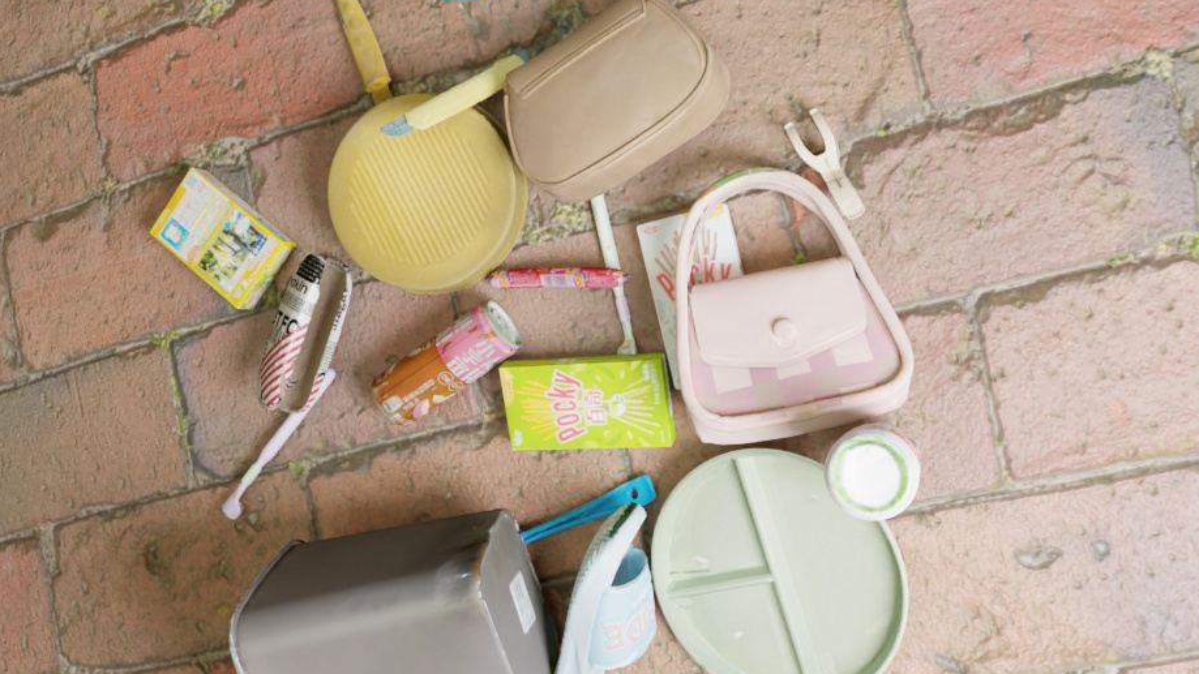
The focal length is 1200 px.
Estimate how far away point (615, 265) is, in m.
1.116
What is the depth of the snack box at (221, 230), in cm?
125.1
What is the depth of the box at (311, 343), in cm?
121.0
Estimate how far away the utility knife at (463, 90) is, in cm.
112.8
